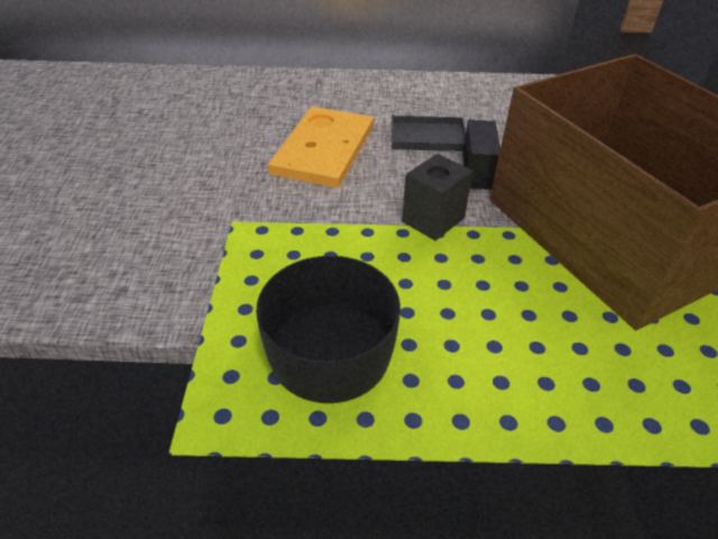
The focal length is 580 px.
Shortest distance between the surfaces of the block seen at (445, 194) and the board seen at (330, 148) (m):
0.108
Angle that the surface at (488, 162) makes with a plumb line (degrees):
0
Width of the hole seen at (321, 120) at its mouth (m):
0.039
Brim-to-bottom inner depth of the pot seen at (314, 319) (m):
0.065
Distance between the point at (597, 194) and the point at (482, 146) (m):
0.202
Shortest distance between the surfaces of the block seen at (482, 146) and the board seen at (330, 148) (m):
0.144
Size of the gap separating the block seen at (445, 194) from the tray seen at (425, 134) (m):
0.120
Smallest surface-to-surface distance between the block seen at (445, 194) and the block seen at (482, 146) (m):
0.054
